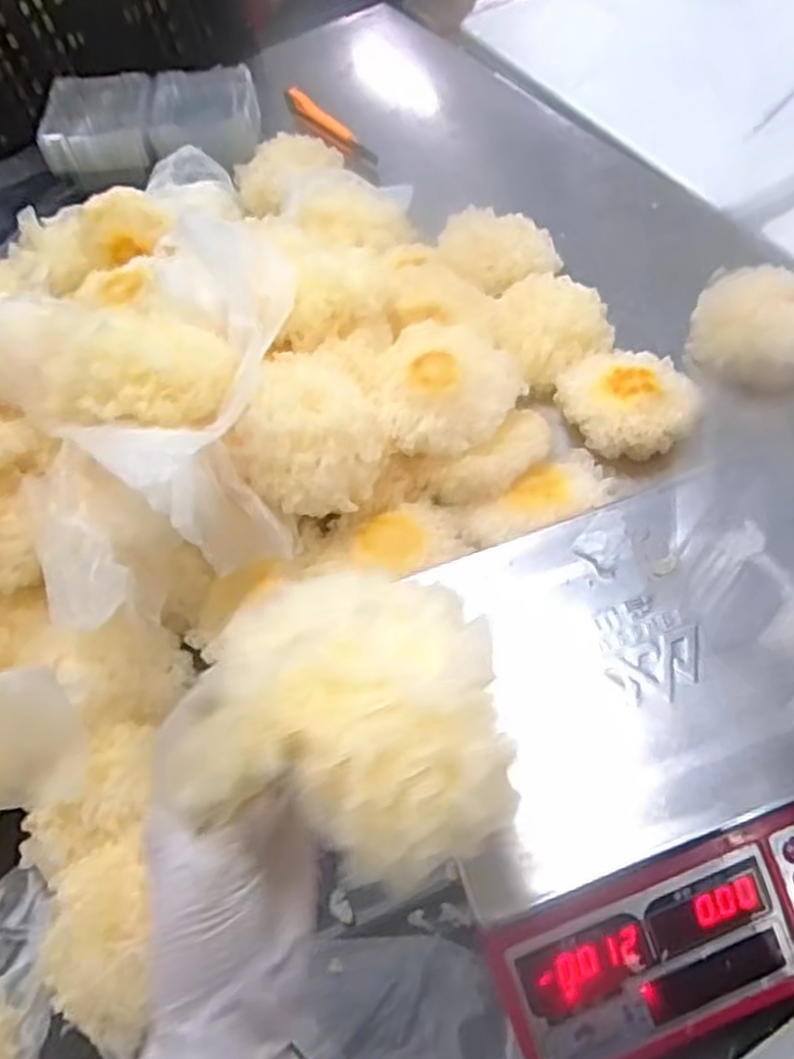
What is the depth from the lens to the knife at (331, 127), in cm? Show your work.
Edge pixels: (285, 93), (375, 166)
Physical span across the view ~ 14.3 cm
Span in pixels = sqrt((375 - 285)**2 + (166 - 93)**2) = 116 px
Focal length ~ 800 px
Depth = focal length * physical span / span in pixels = 800 * 14.3 / 116 = 98.6 cm
